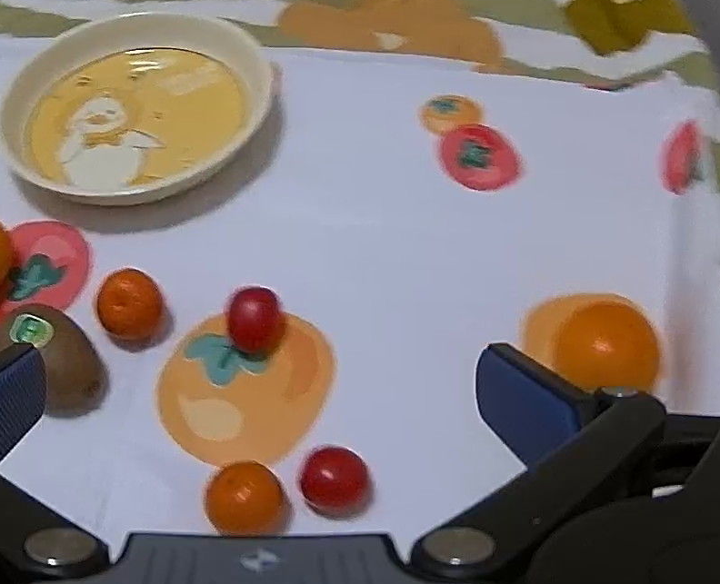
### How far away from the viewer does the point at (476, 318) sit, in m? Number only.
0.387

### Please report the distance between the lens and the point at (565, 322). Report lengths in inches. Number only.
14.1

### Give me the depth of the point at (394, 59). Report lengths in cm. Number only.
53.5

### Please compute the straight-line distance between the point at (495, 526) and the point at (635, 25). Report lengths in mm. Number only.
914

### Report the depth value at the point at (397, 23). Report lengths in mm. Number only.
820

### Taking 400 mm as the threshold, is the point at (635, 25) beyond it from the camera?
Yes

